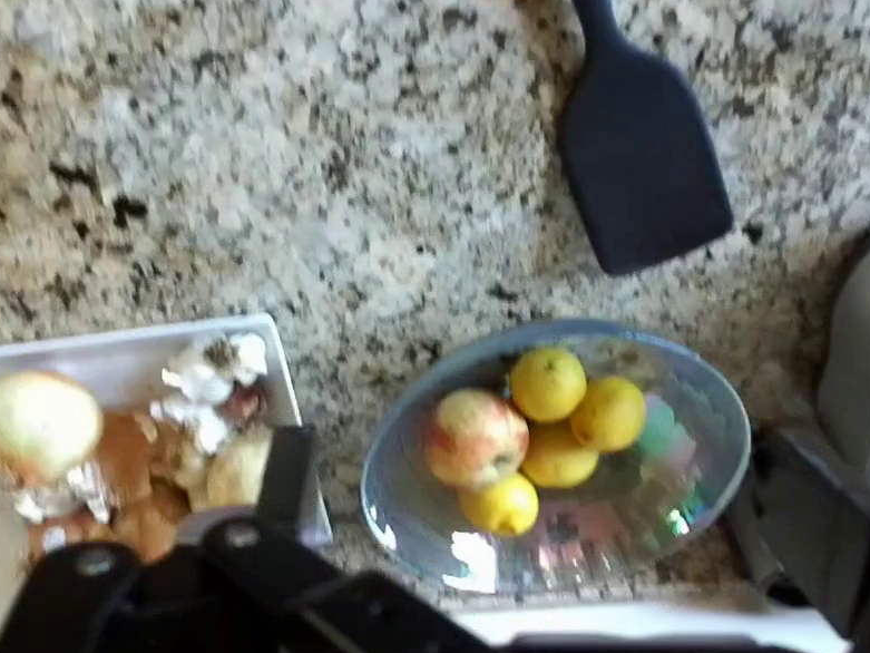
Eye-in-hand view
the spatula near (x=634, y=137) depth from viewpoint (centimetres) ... 55.0
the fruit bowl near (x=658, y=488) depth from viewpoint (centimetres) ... 67.4
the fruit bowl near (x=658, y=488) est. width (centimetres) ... 30.2
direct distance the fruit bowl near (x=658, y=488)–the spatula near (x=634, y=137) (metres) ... 0.286
